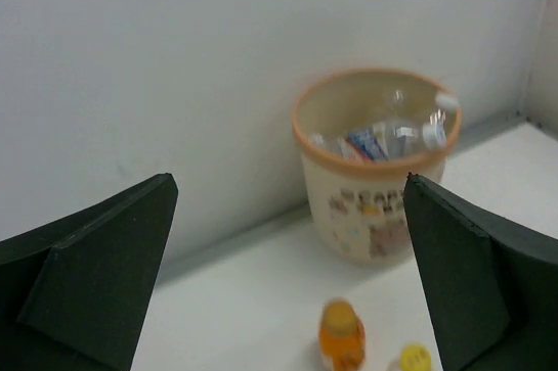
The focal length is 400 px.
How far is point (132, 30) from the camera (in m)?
0.51
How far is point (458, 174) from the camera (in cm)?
80.9
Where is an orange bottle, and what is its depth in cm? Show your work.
Pixel: (342, 337)
Edge pixels: (318, 337), (363, 337)
Span in pixels = 363 − 318 = 45 px
True span ≈ 5.7 cm
Depth = focal length × true span ÷ span in pixels = 400 × 5.7 ÷ 45 = 50.7 cm
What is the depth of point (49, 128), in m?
0.52
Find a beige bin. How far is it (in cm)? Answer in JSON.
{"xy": [355, 196], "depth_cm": 56.3}
